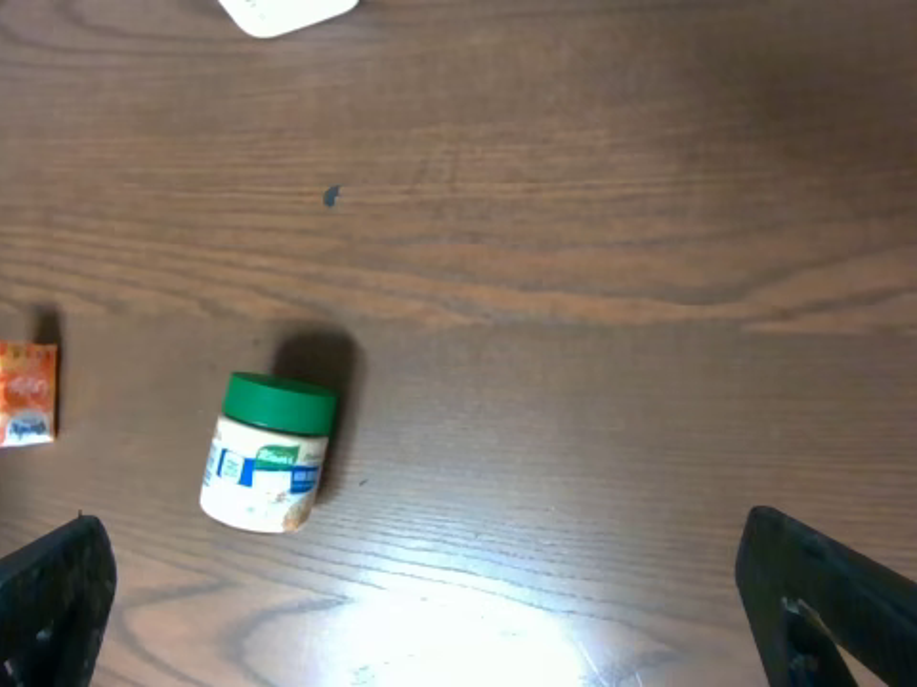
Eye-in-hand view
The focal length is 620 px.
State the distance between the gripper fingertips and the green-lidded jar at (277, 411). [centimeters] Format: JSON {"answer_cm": 26.5}
